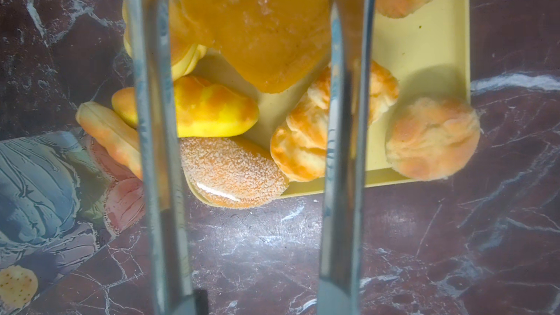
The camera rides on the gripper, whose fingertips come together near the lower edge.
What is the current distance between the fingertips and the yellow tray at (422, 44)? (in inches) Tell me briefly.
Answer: 8.8 in in a straight line.
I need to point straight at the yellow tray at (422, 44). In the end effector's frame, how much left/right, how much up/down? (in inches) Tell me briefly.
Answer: Go 5.2 in to the right and 3.0 in up.
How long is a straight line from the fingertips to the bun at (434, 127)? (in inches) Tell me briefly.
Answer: Close to 7.0 in.
